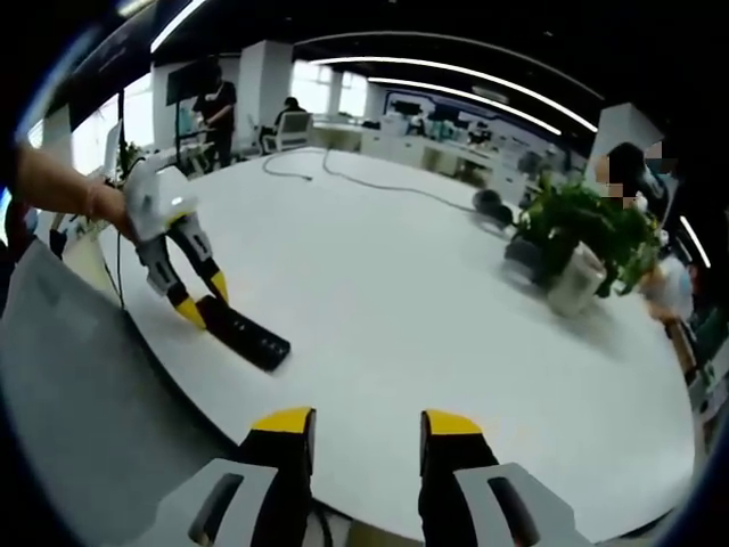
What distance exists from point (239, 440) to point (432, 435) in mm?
190

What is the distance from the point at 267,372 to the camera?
23.2 cm

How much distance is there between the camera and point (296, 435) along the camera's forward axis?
0.08 metres

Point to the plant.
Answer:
[581,245]

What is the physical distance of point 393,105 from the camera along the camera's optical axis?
398.2 cm

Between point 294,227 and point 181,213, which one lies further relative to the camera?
point 294,227

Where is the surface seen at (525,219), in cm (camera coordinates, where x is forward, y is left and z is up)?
(47.4, -39.3, 18.2)

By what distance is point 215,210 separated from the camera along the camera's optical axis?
49.2 centimetres

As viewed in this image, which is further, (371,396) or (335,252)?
(335,252)

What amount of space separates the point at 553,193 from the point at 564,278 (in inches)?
7.89

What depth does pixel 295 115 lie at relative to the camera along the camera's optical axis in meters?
2.10

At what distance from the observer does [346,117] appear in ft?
12.28

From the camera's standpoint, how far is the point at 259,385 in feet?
0.72

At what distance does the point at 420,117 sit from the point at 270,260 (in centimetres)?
515.6

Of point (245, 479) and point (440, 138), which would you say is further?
point (440, 138)

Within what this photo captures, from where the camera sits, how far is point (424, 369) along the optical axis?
261mm

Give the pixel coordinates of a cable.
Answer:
(360, 182)

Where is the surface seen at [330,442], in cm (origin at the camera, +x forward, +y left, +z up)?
(19.0, 3.1, -13.7)

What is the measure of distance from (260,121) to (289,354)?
370.8cm
